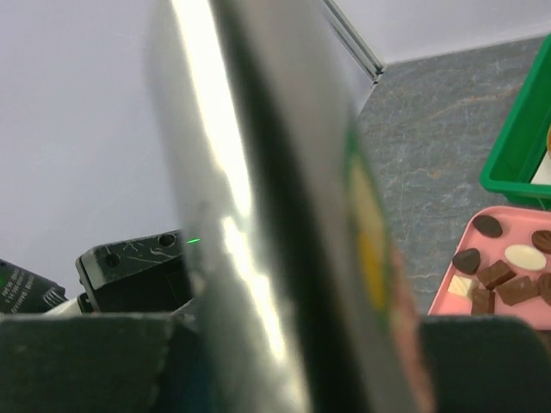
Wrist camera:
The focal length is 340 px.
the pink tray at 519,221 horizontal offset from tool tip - 30.5 cm right
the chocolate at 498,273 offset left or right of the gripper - 26.4 cm right
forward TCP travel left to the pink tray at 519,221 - 16.9 cm
